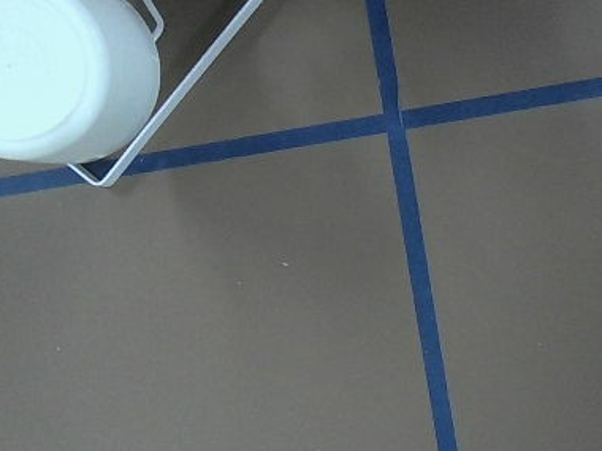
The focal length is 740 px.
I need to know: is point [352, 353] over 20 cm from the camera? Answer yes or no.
Yes

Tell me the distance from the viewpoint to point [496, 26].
37.1 cm

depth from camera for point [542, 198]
37.0 cm

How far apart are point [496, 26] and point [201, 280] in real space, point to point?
19.8 cm

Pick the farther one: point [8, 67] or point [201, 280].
Point [201, 280]

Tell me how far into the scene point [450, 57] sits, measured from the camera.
37.2 cm

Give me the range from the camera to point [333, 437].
37.8 cm

